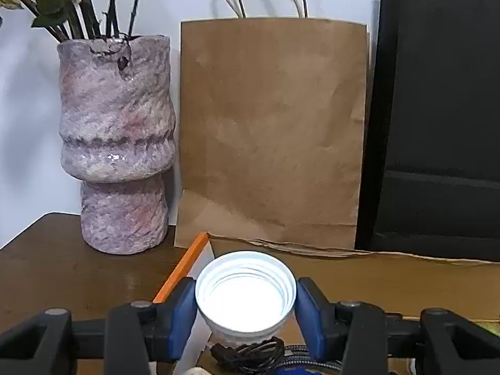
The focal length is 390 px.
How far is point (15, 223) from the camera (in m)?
0.589
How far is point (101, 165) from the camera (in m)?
0.380
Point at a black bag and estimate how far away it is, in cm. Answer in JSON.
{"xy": [488, 77], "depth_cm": 31.7}
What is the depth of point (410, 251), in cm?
38.1
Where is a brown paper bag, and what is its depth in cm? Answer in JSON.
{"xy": [271, 94], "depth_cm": 40.1}
